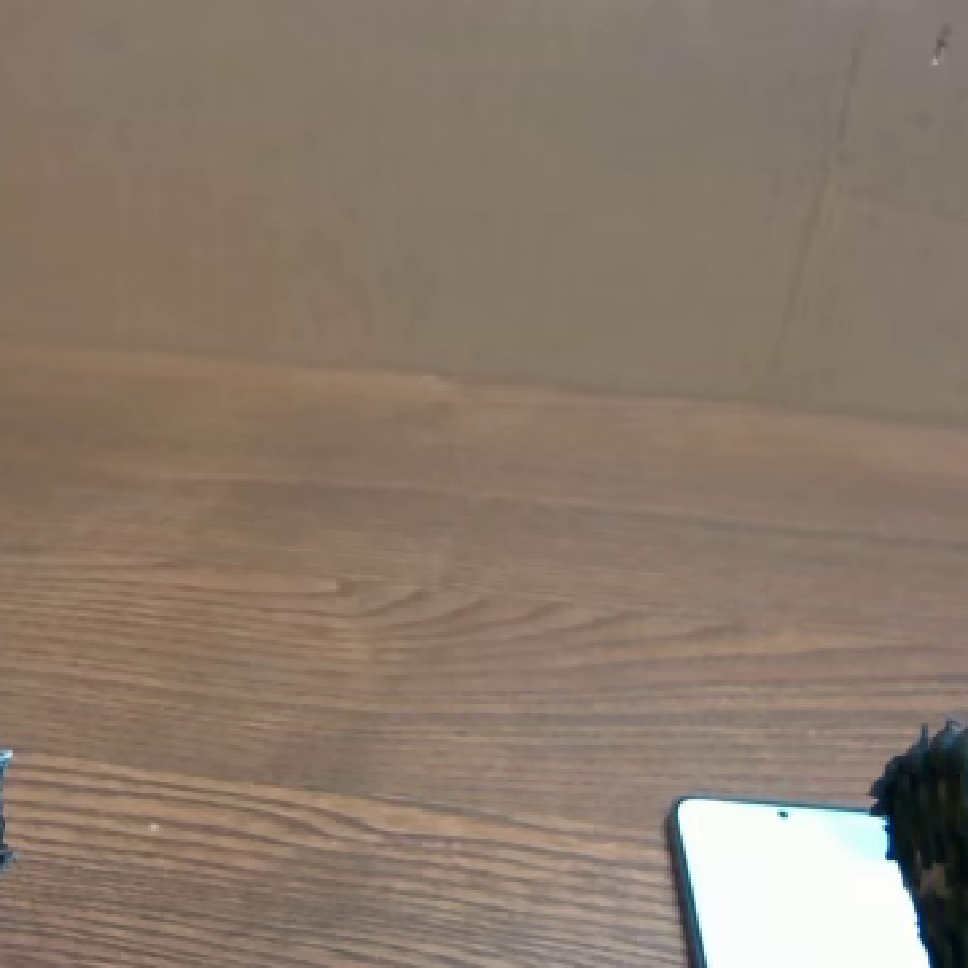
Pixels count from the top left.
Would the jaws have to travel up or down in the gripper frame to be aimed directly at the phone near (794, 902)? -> Move down.
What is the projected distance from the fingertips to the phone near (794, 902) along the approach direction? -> Roughly 0.115 m.
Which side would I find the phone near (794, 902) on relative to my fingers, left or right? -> Right, judging by the image.
